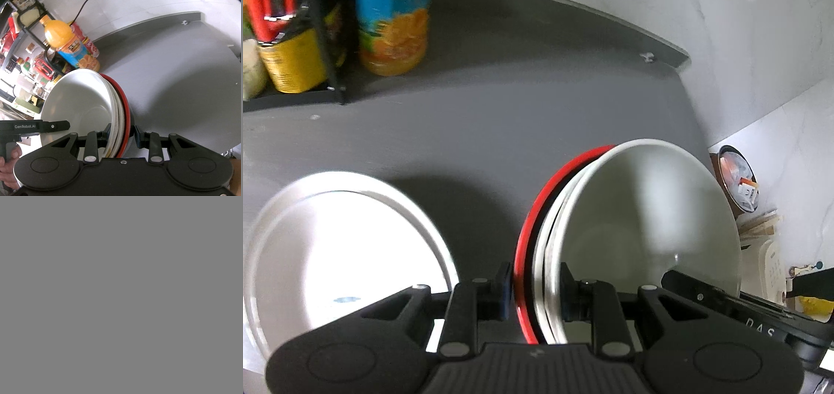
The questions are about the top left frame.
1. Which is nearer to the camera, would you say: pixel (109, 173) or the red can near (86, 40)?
pixel (109, 173)
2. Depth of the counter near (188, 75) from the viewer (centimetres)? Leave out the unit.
25.5
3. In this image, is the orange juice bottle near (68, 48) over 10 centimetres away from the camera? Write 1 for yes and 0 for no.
1
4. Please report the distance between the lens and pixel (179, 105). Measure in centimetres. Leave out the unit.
23.5
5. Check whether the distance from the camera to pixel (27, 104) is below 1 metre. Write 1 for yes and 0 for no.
1
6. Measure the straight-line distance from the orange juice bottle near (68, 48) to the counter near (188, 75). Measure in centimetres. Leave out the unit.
35.1
